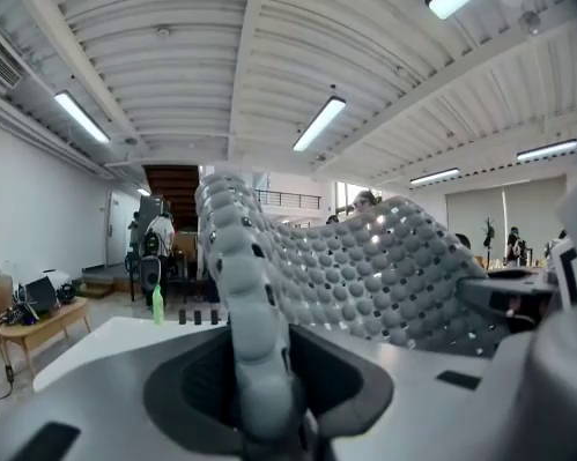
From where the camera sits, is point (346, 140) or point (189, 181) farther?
point (189, 181)

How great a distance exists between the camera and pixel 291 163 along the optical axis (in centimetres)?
374.0

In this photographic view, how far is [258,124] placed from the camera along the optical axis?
7.866ft

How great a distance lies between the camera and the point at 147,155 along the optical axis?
2610 mm

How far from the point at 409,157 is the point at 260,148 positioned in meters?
3.076

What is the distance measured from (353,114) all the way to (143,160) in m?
3.690

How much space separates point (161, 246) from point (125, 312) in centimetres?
112.2

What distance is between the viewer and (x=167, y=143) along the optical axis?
8.610ft

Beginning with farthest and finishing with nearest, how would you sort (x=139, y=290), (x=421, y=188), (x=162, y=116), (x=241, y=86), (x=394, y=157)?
(x=421, y=188) > (x=394, y=157) > (x=139, y=290) > (x=162, y=116) > (x=241, y=86)

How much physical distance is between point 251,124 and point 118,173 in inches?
128.83

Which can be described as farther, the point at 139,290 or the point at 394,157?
the point at 394,157

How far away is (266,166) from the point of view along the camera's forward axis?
3557 mm

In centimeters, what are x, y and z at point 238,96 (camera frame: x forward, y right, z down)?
(168.3, -53.1, -155.0)

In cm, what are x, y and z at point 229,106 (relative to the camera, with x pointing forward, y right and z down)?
(198.0, -74.3, -166.3)

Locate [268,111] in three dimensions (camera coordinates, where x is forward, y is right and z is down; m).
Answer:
(2.142, -0.238, -1.641)

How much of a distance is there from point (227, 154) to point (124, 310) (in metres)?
3.167

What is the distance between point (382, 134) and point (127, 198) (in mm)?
6367

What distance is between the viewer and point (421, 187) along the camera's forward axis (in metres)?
4.739

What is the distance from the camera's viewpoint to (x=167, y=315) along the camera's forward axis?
192.0cm

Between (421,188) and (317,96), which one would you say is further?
(421,188)

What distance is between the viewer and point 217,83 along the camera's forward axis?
1.564 meters

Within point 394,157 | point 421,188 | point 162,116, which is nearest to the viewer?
point 162,116

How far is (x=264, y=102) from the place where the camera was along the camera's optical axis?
6.415ft
